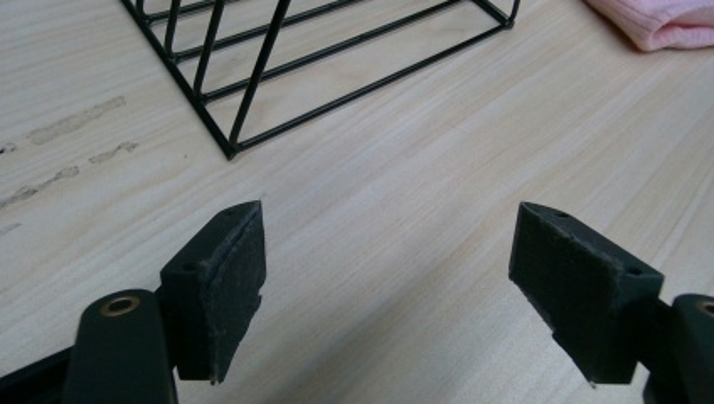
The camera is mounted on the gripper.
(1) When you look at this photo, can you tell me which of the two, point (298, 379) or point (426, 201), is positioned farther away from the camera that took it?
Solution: point (426, 201)
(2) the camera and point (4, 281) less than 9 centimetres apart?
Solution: no
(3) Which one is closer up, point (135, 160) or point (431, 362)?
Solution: point (431, 362)
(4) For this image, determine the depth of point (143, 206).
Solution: 14.4 centimetres
